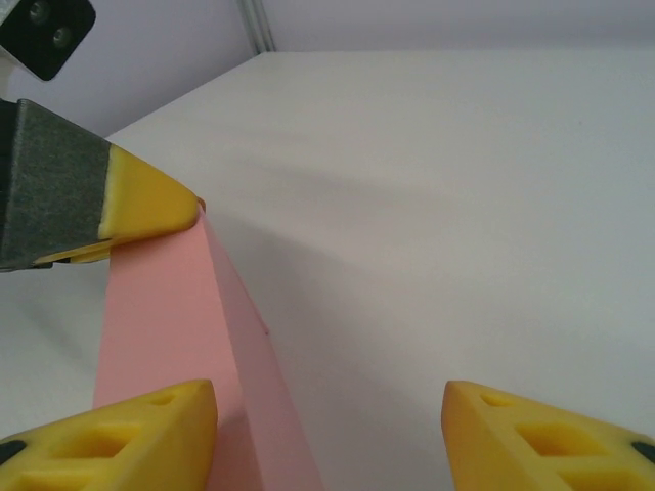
which one closer to camera, pixel (128, 23) or pixel (32, 157)?
Options: pixel (128, 23) | pixel (32, 157)
-> pixel (32, 157)
which one closer to camera, pixel (588, 219) or pixel (114, 337)?
Options: pixel (588, 219) | pixel (114, 337)
-> pixel (114, 337)
which one closer to camera, pixel (17, 456) or pixel (569, 405)?
Options: pixel (569, 405) | pixel (17, 456)
-> pixel (17, 456)
Please report the distance between the lens and pixel (361, 235).
Options: 28.9 cm | 62.5 cm | 6.2 cm | 13.4 cm
-> 28.9 cm
What's the length of the vector from pixel (17, 456) to pixel (128, 23)?
Options: 15.1 cm | 25.6 cm | 73.4 cm | 43.3 cm
-> 73.4 cm
Pixel (588, 219) from pixel (569, 405), distance?
Options: 21.1 cm | 33.6 cm | 13.2 cm
-> 13.2 cm
What is the Euclidean distance between pixel (114, 337) and pixel (361, 235)?
Options: 11.8 cm | 19.0 cm
-> 19.0 cm
